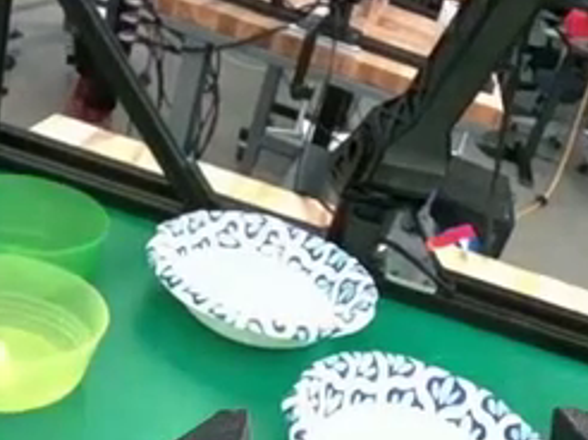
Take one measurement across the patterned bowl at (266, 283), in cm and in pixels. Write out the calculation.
Physical size ≈ 17.7 cm
Edge pixels: (157, 235), (362, 327)
Size in pixels = √((362 − 157)² + (327 − 235)²) = 225 px
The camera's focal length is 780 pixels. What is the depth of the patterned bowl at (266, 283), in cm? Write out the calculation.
Distance = focal length × physical size / size in pixels = 780 × 17.7 / 225 = 61.4 cm
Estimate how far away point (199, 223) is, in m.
0.655
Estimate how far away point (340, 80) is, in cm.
161.9
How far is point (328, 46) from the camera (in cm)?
161.6
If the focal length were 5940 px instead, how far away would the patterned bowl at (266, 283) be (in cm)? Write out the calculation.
Distance = focal length × physical size / size in pixels = 5940 × 17.7 / 225 = 467.3 cm
